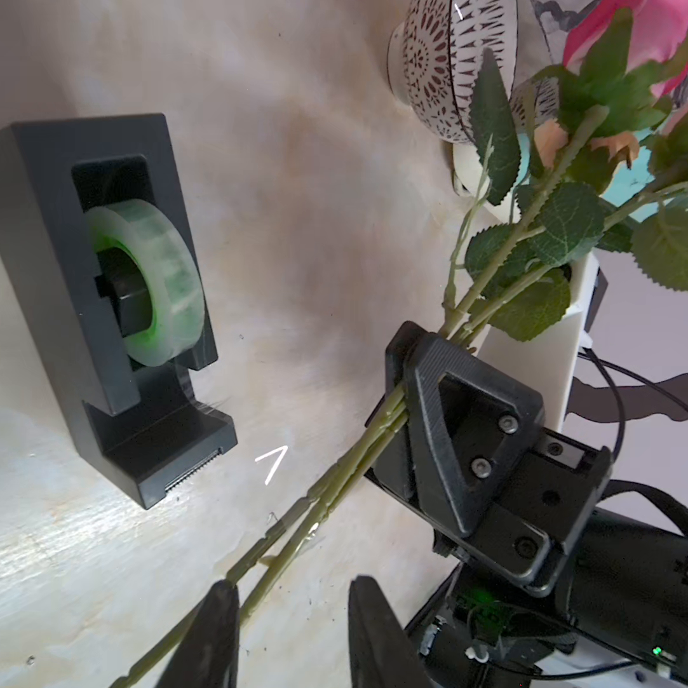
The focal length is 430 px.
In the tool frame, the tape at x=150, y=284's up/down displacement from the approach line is 5.3 cm up.
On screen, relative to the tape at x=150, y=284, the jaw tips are lower.
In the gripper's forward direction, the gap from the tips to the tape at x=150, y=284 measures 5.7 cm.
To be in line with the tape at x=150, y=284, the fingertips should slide 4.0 cm left.
